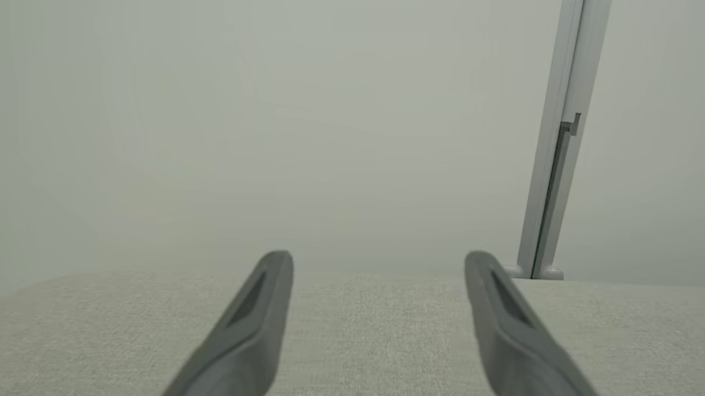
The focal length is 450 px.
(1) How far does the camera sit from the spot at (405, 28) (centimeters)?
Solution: 65.7cm
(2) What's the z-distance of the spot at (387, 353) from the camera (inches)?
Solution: 13.3in
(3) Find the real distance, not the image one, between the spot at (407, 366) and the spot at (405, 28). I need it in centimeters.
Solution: 49.5cm
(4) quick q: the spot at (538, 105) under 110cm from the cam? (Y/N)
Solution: Y
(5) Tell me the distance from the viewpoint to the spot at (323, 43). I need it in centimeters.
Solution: 67.5cm
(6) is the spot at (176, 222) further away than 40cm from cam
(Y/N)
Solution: Y
